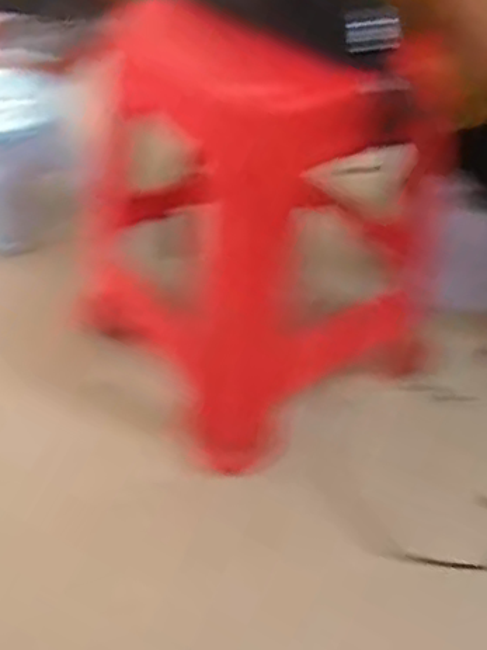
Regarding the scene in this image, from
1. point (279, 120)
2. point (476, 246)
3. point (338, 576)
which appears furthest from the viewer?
point (476, 246)

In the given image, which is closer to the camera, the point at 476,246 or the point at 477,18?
the point at 477,18

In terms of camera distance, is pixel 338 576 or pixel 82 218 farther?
pixel 82 218

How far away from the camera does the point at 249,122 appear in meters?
0.84

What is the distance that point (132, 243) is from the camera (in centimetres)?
126.3

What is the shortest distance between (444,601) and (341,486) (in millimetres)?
182

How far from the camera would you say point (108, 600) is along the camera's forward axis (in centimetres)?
96.0

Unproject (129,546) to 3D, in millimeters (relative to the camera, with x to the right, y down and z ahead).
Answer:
(-137, 268, 981)

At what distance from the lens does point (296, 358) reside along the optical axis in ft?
3.33

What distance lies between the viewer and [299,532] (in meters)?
1.02

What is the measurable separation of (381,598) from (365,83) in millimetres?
609

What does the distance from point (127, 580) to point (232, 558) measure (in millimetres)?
131

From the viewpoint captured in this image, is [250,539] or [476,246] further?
[476,246]

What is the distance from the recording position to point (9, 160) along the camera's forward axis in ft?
4.22

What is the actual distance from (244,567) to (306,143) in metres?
0.52

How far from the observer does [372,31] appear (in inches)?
32.89

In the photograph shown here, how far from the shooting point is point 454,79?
0.89 metres

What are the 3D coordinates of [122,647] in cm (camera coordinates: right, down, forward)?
(-14.1, 37.7, 95.0)

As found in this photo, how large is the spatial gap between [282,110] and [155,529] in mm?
521

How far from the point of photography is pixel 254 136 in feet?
2.74

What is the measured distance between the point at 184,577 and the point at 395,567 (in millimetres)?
260

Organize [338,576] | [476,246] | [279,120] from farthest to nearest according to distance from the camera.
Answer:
1. [476,246]
2. [338,576]
3. [279,120]

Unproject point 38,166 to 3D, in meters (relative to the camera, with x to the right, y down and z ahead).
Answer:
(-0.330, -0.256, 1.307)
